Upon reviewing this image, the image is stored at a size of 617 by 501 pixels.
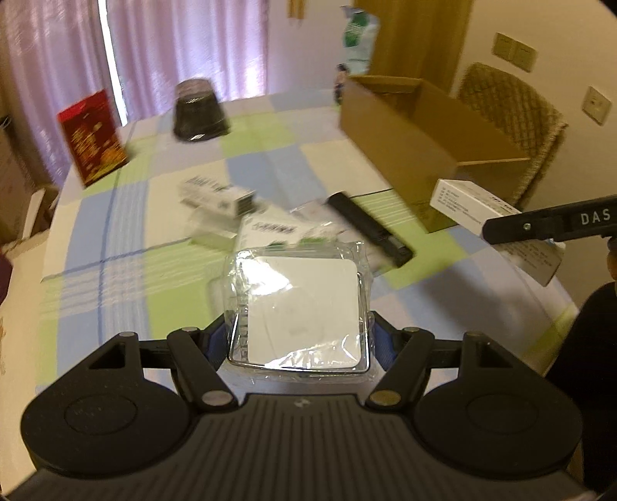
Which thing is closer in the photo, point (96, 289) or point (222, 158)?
point (96, 289)

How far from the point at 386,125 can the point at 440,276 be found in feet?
0.827

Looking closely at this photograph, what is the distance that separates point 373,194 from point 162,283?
0.346 metres

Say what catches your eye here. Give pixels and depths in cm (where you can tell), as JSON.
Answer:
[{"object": "black remote", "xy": [366, 227], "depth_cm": 39.4}, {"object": "clear plastic case", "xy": [301, 305]}]

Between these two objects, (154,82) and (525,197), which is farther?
(154,82)

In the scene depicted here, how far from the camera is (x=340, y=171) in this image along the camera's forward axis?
0.495 metres

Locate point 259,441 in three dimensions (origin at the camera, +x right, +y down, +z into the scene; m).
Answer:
(-0.008, 0.039, 0.047)

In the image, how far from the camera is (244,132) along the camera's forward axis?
1.864ft

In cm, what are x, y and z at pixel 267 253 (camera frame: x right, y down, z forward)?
(-1.7, 0.4, 13.7)

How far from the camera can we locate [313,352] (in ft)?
0.393

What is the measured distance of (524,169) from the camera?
14.69 inches

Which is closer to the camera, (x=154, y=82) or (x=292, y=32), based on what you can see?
(x=292, y=32)

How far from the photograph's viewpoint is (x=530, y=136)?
2.032ft

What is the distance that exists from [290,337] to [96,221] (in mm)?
434

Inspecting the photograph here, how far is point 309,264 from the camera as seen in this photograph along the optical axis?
13.6 centimetres

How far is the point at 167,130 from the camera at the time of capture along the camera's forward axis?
22.52 inches

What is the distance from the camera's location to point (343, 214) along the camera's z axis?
16.32 inches

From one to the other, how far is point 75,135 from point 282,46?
1062mm
